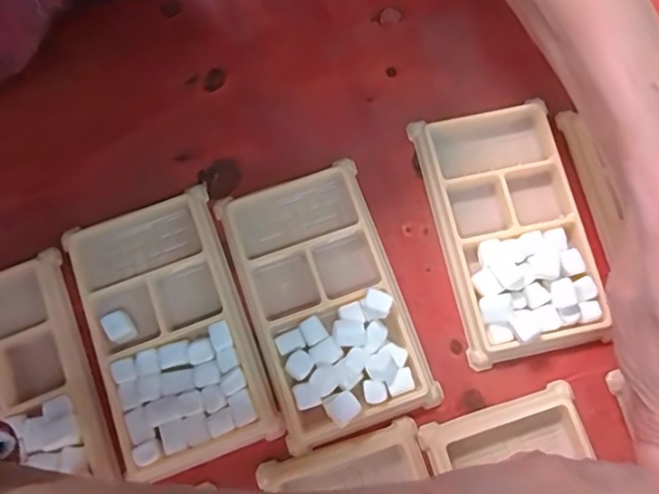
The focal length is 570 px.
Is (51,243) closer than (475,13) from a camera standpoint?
Yes

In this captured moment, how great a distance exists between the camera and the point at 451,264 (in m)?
0.302

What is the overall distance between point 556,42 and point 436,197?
9.7cm

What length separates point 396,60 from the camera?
33.4 cm

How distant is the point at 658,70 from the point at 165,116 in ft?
0.818

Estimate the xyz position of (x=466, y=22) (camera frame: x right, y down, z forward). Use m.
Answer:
(0.084, -0.138, 0.339)

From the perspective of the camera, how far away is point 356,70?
331 millimetres

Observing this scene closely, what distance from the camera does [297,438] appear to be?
0.280 m

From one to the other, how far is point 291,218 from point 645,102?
177 mm

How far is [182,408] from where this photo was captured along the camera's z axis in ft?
0.918

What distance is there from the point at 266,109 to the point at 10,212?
152 millimetres

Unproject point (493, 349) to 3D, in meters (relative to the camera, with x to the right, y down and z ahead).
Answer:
(0.082, 0.051, 0.286)

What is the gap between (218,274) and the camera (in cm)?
29.6

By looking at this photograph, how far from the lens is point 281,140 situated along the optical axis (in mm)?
324

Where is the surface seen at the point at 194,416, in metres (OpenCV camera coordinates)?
(-0.066, 0.083, 0.282)

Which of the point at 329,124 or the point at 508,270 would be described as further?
the point at 329,124

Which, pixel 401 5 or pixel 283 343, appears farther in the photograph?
pixel 401 5

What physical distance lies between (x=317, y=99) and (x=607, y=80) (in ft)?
0.516

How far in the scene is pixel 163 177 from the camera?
12.46 inches

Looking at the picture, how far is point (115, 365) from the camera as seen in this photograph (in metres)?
0.283

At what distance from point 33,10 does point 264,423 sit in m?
0.229
